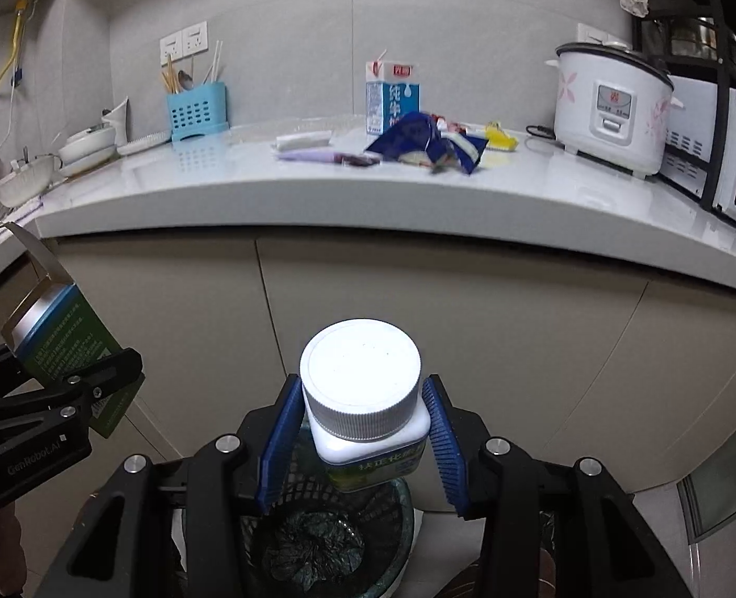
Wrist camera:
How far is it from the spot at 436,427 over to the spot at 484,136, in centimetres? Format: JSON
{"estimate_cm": 35.9}

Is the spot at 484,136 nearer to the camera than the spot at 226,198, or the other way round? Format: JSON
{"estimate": "spot at 226,198"}

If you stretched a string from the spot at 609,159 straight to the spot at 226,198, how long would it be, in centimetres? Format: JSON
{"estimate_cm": 55.7}

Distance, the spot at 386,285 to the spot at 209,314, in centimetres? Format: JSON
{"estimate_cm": 21.3}

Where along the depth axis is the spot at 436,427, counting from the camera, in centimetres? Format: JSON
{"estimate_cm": 9.4}

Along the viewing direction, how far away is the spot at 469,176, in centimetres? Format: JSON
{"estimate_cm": 22.7}

